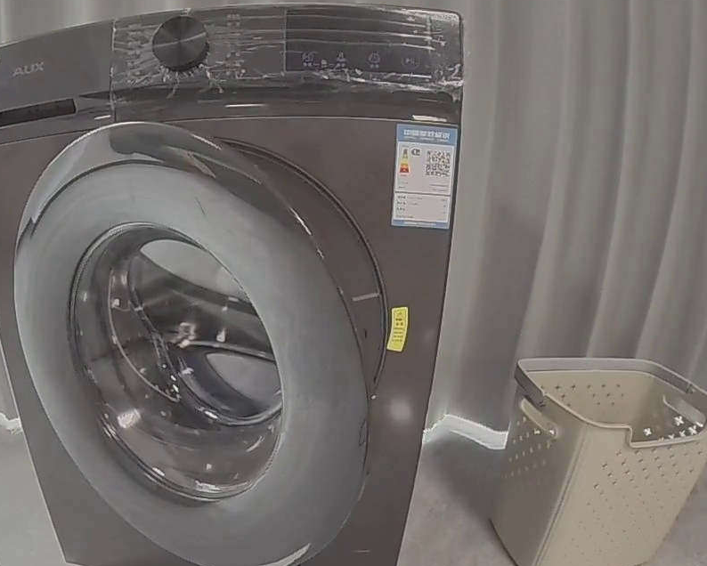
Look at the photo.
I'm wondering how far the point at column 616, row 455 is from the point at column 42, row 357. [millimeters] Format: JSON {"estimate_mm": 838}
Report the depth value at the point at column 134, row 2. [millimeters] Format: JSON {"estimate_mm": 895}
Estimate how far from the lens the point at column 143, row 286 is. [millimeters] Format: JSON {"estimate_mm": 548}
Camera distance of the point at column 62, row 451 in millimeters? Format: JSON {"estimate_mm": 556}
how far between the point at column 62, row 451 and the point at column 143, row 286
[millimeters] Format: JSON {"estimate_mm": 286}
